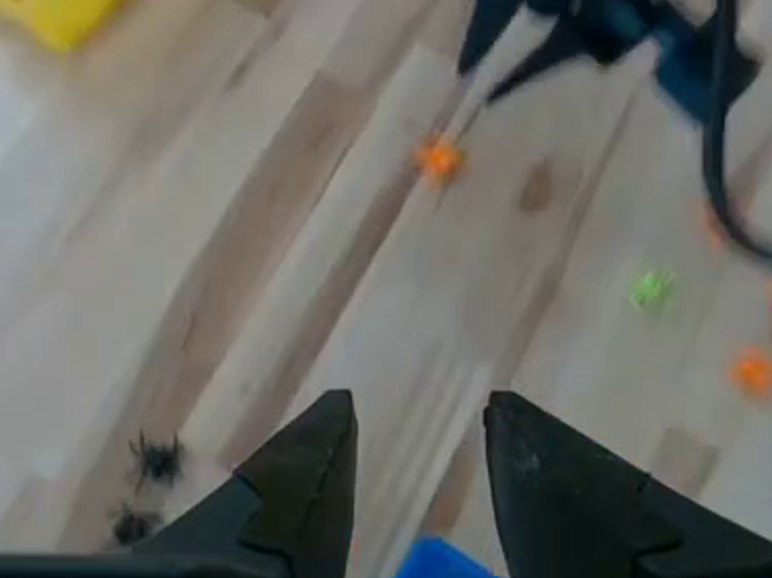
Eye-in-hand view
Query: How far forward is the black spider near (x=159, y=457), measured from the fingertips along where the gripper points in cm?
Result: 20.1 centimetres ahead.
Query: Does the end effector need a leftward or rightward shift to align with the black spider near (x=159, y=457)?
Result: Hmm, left.
